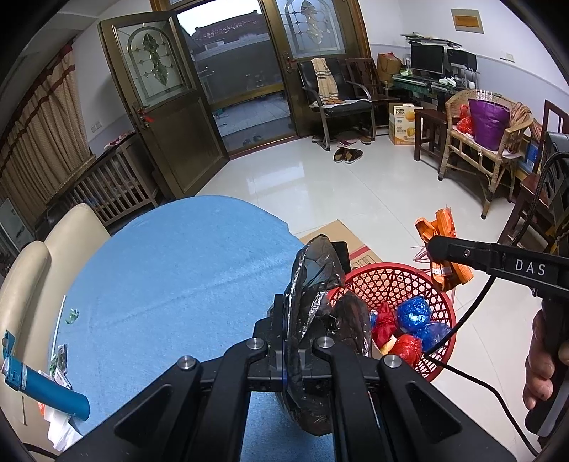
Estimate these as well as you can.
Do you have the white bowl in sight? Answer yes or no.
no
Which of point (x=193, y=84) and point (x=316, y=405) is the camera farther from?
point (x=193, y=84)
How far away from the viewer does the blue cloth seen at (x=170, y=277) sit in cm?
42.0
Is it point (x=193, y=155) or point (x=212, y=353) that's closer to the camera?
point (x=212, y=353)
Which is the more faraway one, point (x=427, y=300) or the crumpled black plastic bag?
point (x=427, y=300)
